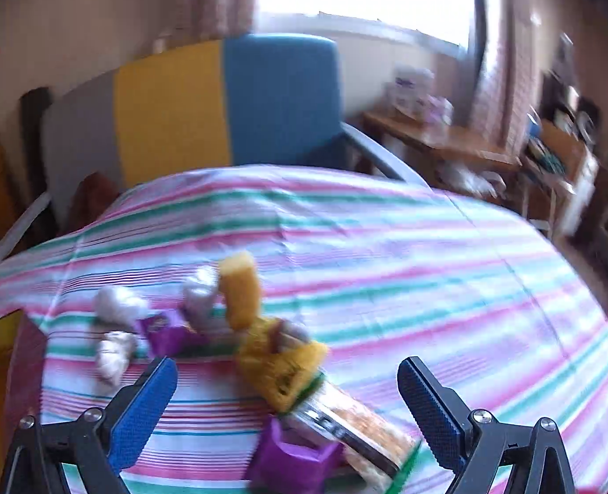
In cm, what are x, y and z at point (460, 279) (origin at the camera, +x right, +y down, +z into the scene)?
(20.4, 3.6, 31.1)

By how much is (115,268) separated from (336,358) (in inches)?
12.25

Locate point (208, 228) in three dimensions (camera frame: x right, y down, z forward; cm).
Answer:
(-12.8, -2.7, 35.3)

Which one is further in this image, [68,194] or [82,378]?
[68,194]

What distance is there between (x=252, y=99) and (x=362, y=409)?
83.6 cm

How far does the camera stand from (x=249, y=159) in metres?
0.82

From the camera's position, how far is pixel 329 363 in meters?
0.23

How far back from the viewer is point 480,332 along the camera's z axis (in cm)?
24.6

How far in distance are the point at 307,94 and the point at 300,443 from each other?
0.88m

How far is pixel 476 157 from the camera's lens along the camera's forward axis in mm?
736

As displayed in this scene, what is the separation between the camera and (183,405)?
0.602 ft

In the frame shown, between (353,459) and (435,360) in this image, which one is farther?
(435,360)

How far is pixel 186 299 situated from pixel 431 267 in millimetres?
294

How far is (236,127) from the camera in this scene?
769 millimetres

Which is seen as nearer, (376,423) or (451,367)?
(376,423)

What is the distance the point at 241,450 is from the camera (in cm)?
15.8

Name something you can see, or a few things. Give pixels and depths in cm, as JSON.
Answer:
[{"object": "wooden side table", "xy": [444, 141], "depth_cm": 77.4}]

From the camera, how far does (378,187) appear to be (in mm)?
448
